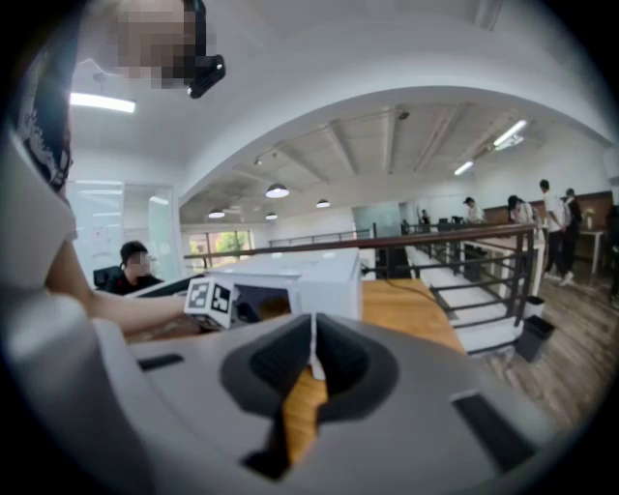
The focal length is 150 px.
- I need to know which is nearer the camera, the spot at (190,179) or the spot at (302,137). Answer in JSON.
- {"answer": "spot at (190,179)"}
- I need to know which is nearer the camera, the spot at (256,197) or the spot at (439,227). Answer in JSON.
- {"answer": "spot at (439,227)"}
- Can you measure the spot at (256,197) to the spot at (212,244)? Report lengths in metres. Answer in JSON.
- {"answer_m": 2.36}
- What's the z-distance of the spot at (385,178) from the camera? Report lengths in metres. Answer in JSON.
- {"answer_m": 4.63}
- Can you measure the spot at (385,178) to the spot at (354,188)? Report lengths in metres. Answer in JSON.
- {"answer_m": 1.17}
- Report the point-to-point distance between the spot at (439,227) and the spot at (302,137). Report lengths in metres. Answer in JSON.
- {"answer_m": 3.91}
